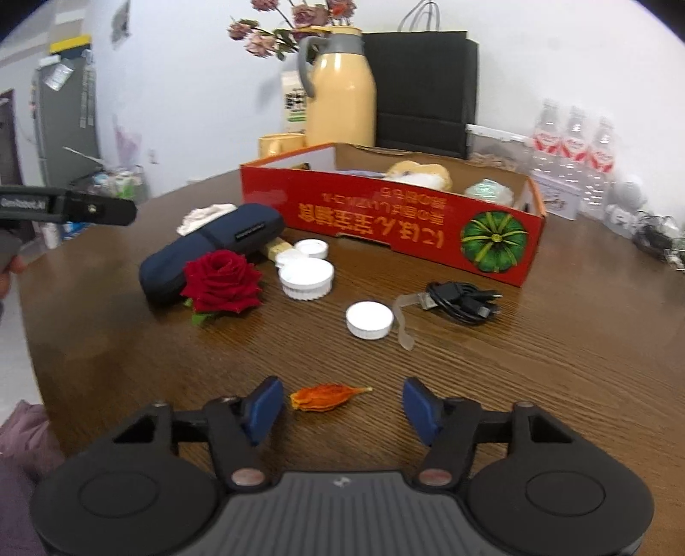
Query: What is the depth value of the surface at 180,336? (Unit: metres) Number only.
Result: 0.204
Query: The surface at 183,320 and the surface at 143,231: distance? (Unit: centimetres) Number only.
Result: 24.9
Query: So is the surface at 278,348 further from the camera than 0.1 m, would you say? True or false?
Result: True
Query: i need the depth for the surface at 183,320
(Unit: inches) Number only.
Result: 8.6
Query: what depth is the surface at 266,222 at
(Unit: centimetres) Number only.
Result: 26.8
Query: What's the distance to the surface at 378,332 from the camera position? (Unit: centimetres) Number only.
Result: 19.9
